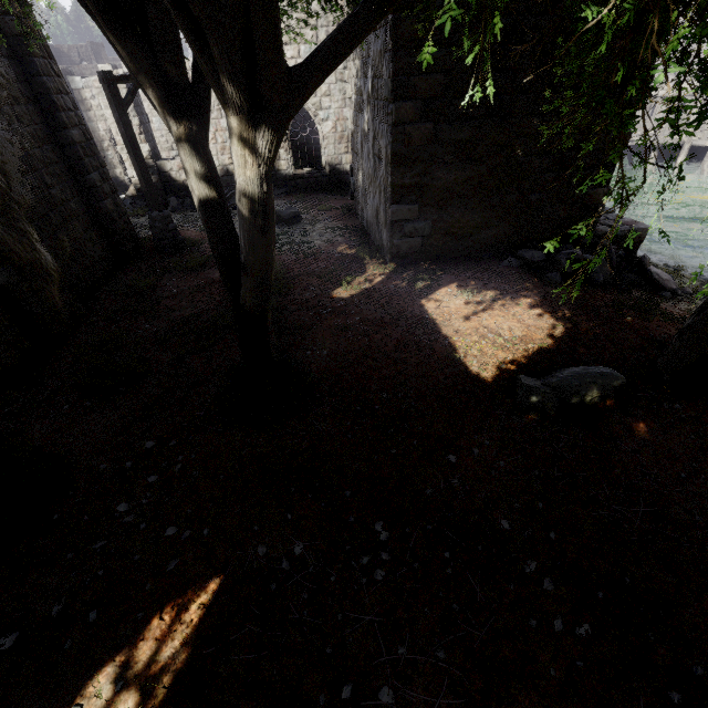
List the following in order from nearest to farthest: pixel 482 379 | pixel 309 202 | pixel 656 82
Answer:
pixel 656 82
pixel 482 379
pixel 309 202

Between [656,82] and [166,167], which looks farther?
[166,167]

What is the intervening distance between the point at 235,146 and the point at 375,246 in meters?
7.45

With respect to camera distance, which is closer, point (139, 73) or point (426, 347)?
point (139, 73)

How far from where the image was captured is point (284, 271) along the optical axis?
30.9ft

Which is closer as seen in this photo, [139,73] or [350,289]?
[139,73]

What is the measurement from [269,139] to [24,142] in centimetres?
869

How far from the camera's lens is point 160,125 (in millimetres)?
19797

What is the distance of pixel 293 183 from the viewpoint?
60.2 ft

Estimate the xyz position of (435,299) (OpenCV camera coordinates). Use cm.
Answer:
(183, -123, 797)

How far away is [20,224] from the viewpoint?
22.9 feet

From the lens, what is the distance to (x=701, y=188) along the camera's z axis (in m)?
23.3

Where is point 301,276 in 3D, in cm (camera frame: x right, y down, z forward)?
(-142, -211, 956)

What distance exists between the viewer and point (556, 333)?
657 cm

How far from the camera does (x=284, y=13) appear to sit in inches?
175

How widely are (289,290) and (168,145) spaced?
18012 mm

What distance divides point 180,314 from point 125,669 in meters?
6.67

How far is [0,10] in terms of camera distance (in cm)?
777

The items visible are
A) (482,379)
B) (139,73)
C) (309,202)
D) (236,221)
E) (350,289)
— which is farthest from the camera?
(309,202)

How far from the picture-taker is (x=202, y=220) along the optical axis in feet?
14.9

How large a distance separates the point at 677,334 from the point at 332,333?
5481mm

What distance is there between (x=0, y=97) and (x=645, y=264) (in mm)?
15723

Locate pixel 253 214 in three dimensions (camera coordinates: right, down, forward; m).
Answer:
(-1.05, -1.46, 3.71)
